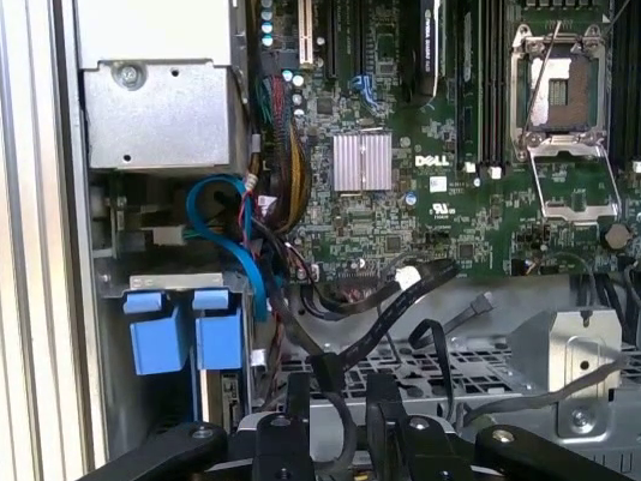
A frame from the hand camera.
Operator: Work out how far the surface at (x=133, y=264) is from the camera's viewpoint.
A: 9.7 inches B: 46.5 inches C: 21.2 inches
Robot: A: 9.7 inches
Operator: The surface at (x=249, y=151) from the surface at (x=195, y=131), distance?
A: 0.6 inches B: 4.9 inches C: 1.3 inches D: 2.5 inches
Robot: B: 4.9 inches
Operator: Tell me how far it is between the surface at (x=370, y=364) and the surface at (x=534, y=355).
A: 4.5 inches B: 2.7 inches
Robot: A: 4.5 inches
